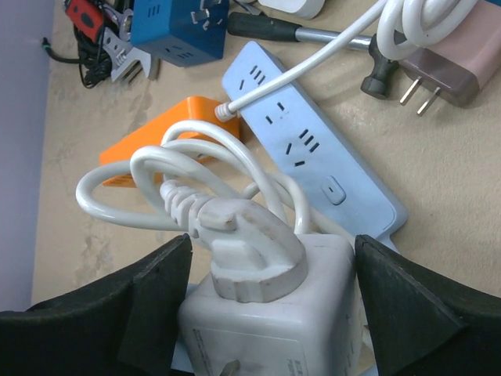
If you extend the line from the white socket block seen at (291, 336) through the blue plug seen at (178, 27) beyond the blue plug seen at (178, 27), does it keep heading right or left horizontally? left
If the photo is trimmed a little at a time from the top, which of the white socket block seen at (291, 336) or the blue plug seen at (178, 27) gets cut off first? the blue plug
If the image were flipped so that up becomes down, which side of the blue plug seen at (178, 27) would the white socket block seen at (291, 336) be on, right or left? right
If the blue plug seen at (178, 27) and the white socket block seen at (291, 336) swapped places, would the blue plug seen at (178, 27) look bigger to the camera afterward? yes
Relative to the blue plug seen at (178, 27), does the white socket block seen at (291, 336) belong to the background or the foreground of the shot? the foreground
